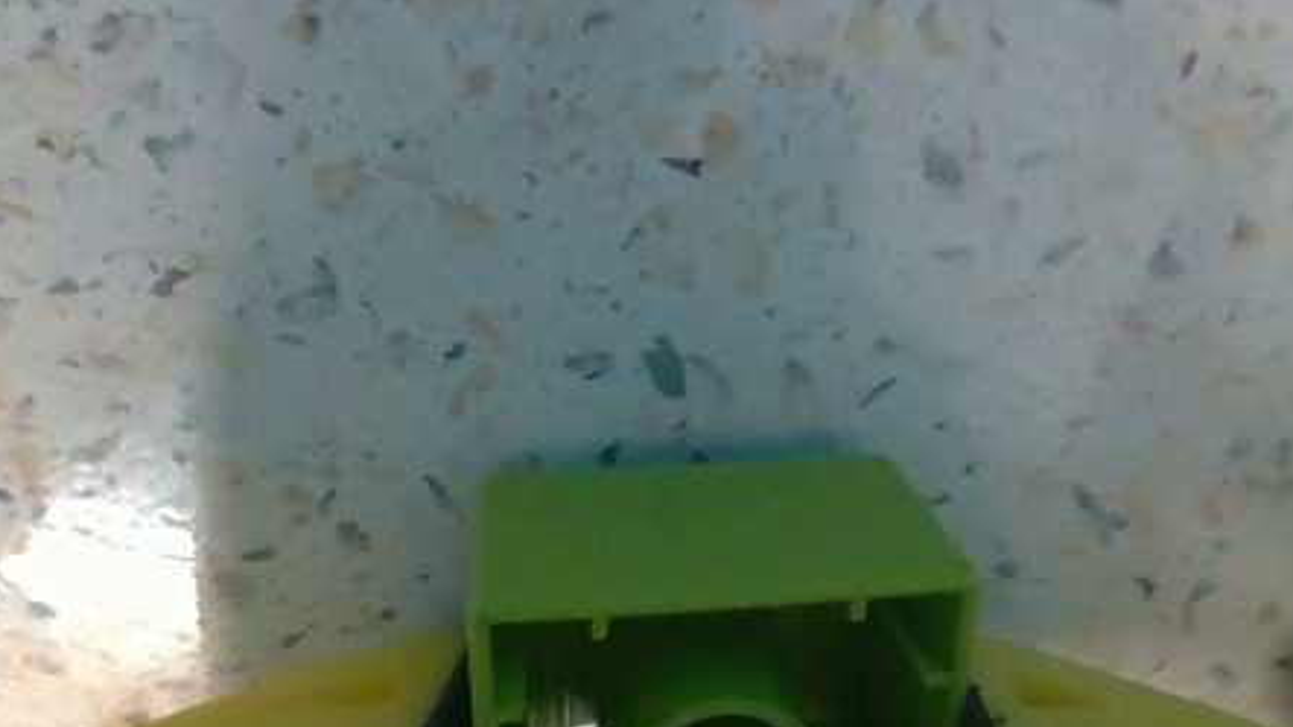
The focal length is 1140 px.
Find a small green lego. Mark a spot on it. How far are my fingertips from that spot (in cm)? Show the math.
Where the fingertips would meet: pixel (701, 690), depth ≈ 9.3 cm
Small green lego: pixel (722, 652), depth ≈ 7.6 cm
Forward = object depth - fingertip depth = 7.6 - 9.3 = -1.7 cm
Right of the fingertips ≈ 0.1 cm
Down from the fingertips ≈ -0.9 cm
Distance = √(forward² + right² + down²) = √((-1.7)² + 0.1² + (-0.9)²) = 1.9 cm
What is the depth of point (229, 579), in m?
0.088
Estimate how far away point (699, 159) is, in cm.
8.5
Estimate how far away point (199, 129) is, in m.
0.080
